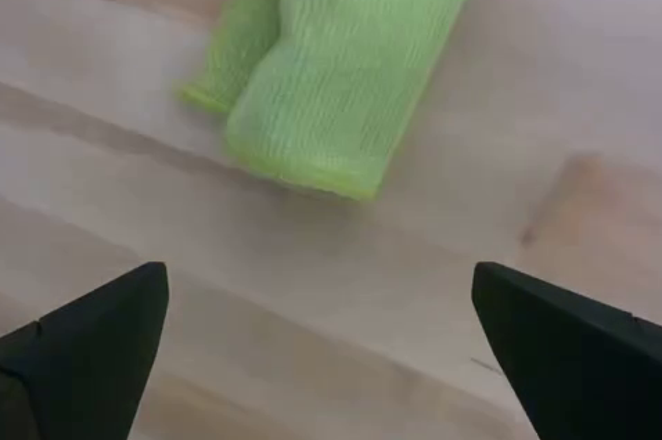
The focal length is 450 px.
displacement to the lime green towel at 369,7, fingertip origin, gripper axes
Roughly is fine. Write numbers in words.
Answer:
Twelve millimetres right, sixty-five millimetres up, fifty-four millimetres forward
